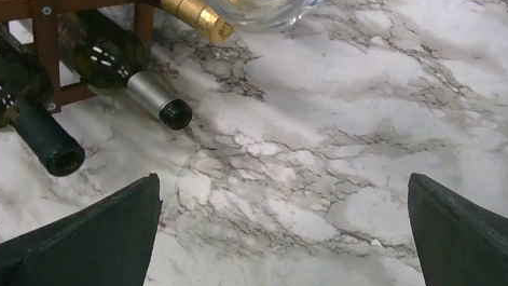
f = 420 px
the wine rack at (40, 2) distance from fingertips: 34.7 centimeters
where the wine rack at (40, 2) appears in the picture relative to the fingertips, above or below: above
